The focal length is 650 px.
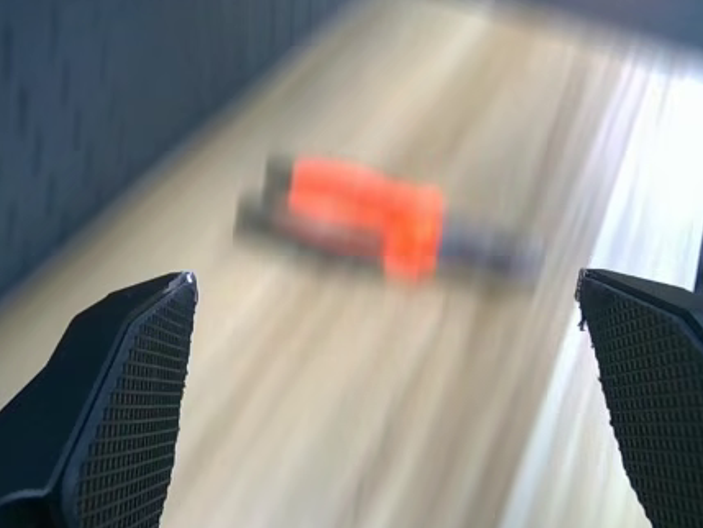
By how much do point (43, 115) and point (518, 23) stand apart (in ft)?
1.285

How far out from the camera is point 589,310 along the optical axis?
0.108 meters

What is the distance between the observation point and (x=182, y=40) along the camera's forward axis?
0.332m

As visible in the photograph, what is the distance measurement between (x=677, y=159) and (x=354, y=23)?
0.828ft

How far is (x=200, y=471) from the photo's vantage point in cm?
25.4

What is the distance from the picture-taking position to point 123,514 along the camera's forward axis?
7.1 cm

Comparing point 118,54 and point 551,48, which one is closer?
point 118,54

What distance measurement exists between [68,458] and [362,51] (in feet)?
1.470

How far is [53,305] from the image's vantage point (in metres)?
0.297

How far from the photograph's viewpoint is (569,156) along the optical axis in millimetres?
407

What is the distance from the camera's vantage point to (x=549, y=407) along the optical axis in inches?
11.27

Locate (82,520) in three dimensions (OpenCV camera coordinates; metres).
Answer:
(-0.026, 0.024, 0.062)

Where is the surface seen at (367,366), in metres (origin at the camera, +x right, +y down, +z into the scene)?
(0.007, 0.045, 0.292)

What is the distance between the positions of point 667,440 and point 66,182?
0.284 meters

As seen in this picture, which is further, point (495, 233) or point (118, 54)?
point (495, 233)

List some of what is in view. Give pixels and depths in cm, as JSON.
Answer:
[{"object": "pliers", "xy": [372, 215], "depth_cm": 34.1}]

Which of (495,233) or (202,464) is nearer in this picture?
(202,464)

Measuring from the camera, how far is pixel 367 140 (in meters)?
0.401
